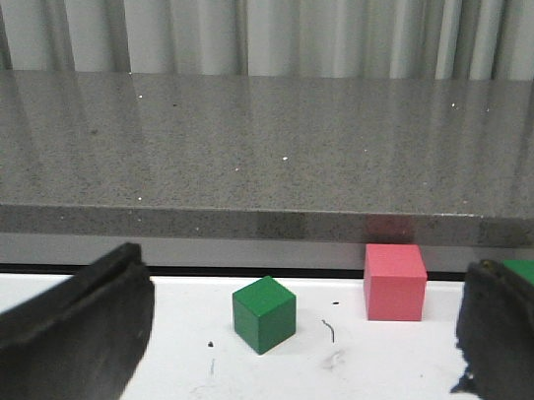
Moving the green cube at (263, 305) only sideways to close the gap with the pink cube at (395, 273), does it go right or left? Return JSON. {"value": "right"}
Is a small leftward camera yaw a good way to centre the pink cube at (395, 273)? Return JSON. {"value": "no"}
